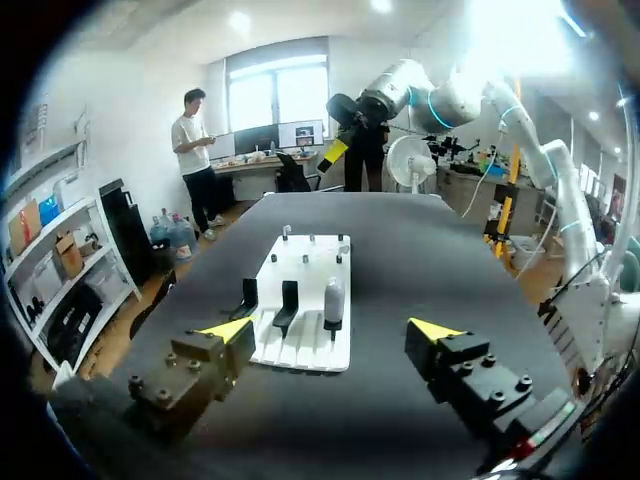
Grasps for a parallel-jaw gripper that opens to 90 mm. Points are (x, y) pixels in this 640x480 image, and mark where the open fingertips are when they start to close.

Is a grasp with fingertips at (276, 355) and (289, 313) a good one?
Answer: No

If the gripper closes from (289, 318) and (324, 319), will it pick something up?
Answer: No

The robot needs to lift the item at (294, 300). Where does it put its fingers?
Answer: [[279, 341], [301, 291]]

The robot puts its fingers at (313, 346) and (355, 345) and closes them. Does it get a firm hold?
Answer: No

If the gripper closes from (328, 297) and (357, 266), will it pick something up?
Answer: No

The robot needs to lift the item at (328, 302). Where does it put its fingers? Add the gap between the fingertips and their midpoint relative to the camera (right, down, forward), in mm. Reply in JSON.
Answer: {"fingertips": [[315, 310], [353, 310]], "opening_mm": 44, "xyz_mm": [6, 77, 236]}

